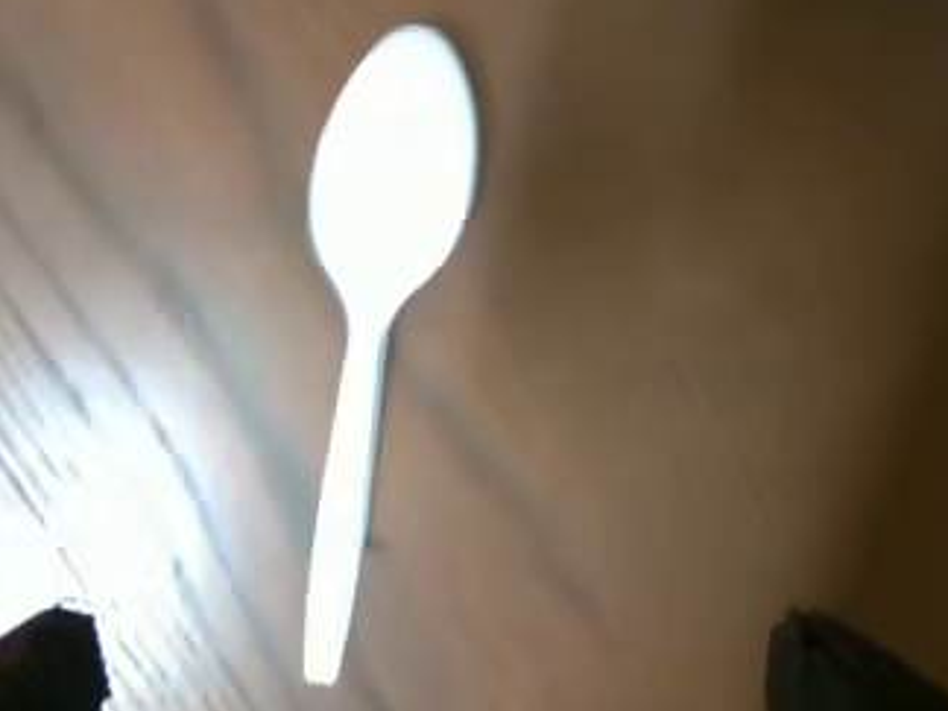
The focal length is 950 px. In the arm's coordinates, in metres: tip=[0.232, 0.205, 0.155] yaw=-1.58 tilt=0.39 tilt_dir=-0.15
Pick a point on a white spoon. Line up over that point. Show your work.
White spoon: at (396, 153)
Where the gripper would land: (386, 411)
Error right in the picture: about 0.001 m
Error up in the picture: about 0.067 m
Picture right, in the arm's axes = (cos(yaw), sin(yaw)) = (cos(-1.58), sin(-1.58)) = (-0.009, -1.000)
Picture up, in the arm's axes = (-sin(yaw), cos(yaw)) = (1.000, -0.009)
Move = error right * picture right + error up * picture up = 0.001 * (-0.009, -1.000) + 0.067 * (1.000, -0.009) = (0.067, -0.002) m
New position = tip + move = (0.232, 0.205) + (0.067, -0.002) = (0.299, 0.203) m
Distance to move = sqrt(0.067^2 + (-0.002)^2) = 0.067 m
Lined up to begin with (within 0.02 m)? 0.067 >= 0.02, so no
